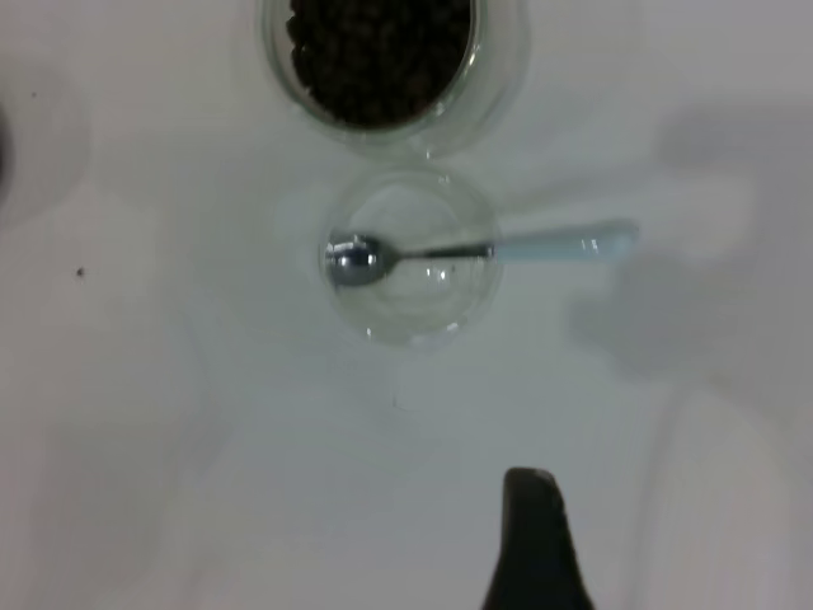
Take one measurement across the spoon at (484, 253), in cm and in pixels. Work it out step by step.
True span ≈ 15.0 cm
Opposite edges: (325, 262), (633, 245)
Span in the image = √((633 − 325)² + (262 − 245)²) = 308 px
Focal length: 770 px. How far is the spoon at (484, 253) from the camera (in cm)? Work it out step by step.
Depth = focal length × true span ÷ span in the image = 770 × 15.0 ÷ 308 = 37.5 cm
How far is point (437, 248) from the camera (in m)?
0.380
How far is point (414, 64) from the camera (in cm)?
30.1
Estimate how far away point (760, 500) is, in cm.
36.0
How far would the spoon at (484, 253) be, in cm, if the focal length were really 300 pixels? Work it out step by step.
Depth = focal length × true span ÷ span in the image = 300 × 15.0 ÷ 308 = 14.6 cm
